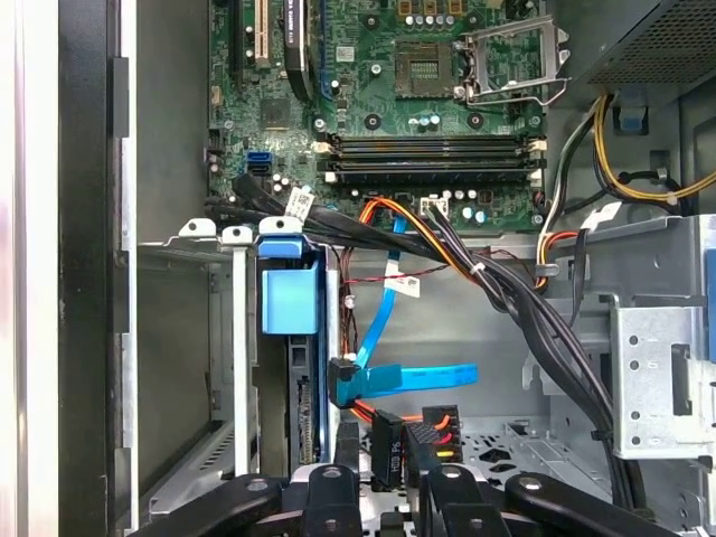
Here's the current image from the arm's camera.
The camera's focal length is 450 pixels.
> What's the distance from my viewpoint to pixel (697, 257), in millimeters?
178 millimeters from the camera.
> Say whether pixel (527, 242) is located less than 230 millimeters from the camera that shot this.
no
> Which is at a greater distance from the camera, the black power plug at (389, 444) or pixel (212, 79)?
Pixel (212, 79), by depth.
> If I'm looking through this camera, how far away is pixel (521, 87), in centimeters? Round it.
Looks like 30 centimeters.
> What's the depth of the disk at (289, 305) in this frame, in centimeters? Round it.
Looks like 18 centimeters.
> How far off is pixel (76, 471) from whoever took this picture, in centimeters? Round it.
It's roughly 16 centimeters from the lens.
